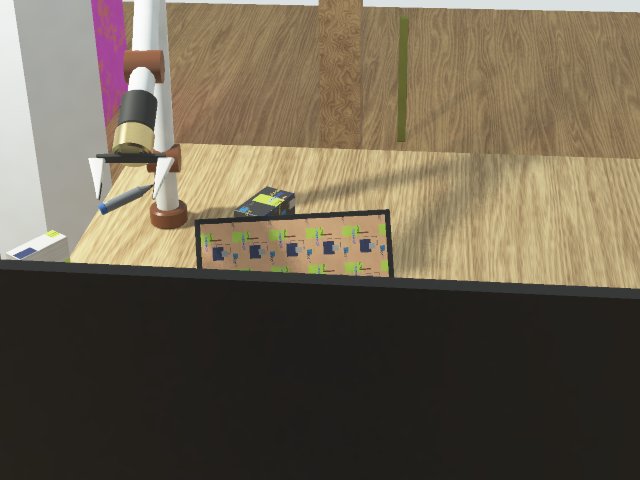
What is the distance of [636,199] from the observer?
2320mm

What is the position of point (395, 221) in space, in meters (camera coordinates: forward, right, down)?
(2.252, 0.148, -0.036)

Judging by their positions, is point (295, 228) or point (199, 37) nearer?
point (295, 228)

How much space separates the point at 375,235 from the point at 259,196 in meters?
0.359

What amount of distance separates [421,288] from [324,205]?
1.182 meters

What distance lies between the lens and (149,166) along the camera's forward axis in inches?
85.74

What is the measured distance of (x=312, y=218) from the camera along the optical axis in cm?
190.6

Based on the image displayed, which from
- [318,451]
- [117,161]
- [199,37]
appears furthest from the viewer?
[199,37]

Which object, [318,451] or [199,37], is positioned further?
[199,37]

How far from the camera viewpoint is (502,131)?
470.6 centimetres

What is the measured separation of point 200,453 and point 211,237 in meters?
0.661

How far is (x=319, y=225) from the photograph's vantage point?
1.905 metres

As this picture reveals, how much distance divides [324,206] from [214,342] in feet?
3.706

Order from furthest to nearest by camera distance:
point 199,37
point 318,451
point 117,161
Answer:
point 199,37, point 117,161, point 318,451

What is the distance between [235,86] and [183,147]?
104.74 inches

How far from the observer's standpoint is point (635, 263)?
209.7 centimetres

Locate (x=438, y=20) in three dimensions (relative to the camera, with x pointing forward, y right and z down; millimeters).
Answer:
(5966, 616, -1141)

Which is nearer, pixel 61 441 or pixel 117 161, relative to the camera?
pixel 61 441

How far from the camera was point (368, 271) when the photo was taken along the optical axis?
190.2 cm

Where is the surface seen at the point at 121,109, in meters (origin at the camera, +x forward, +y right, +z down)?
(1.843, -0.319, -0.210)

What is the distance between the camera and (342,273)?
6.231ft

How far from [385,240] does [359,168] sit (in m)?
0.578

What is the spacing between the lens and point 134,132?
5.909 ft
